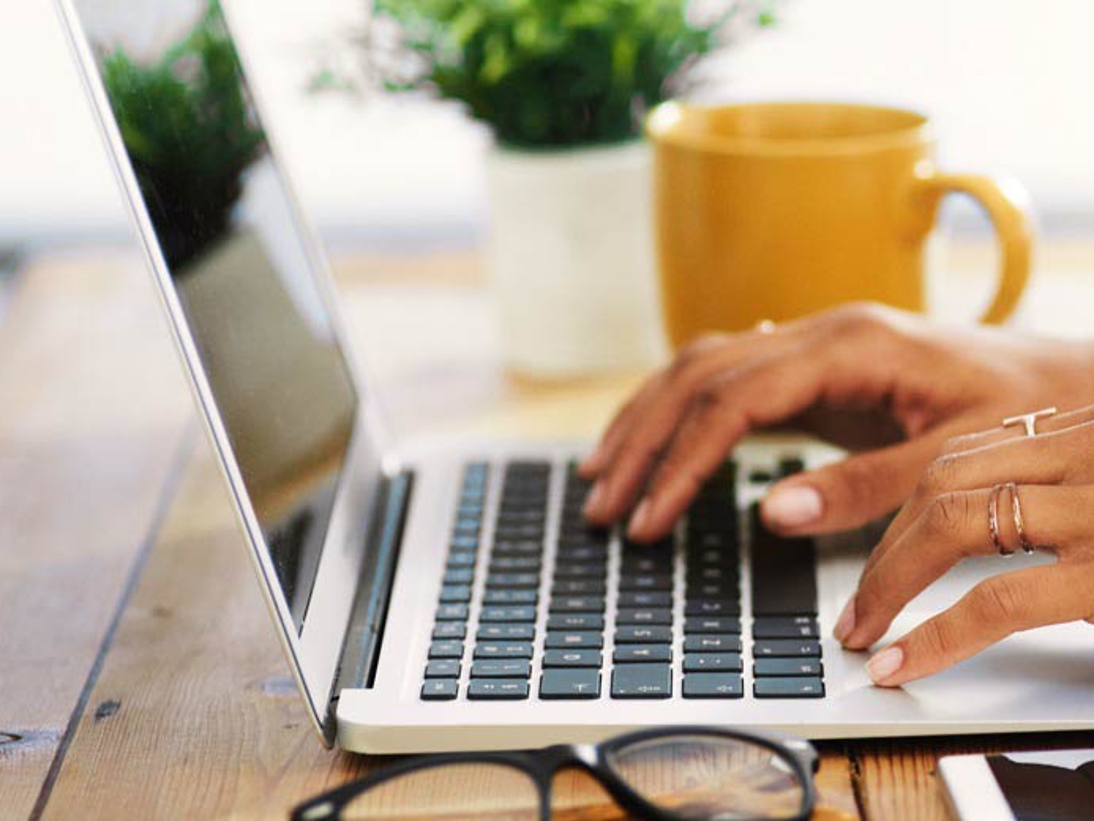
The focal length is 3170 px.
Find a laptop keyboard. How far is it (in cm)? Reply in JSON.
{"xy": [618, 597], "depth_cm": 83.2}
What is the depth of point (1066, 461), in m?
0.795
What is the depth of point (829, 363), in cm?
92.0
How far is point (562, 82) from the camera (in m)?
1.044
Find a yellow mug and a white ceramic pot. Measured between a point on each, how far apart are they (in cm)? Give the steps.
Yellow mug: pixel (809, 212), depth ≈ 101.0 cm
White ceramic pot: pixel (573, 259), depth ≈ 106.6 cm
Gap in the image plane ≈ 8.3 cm
Depth gap = 106.6 - 101.0 = 5.6 cm
Straight-line distance = sqrt(gap in the image plane^2 + depth gap^2) = sqrt(8.3^2 + 5.6^2) = 10.0 cm
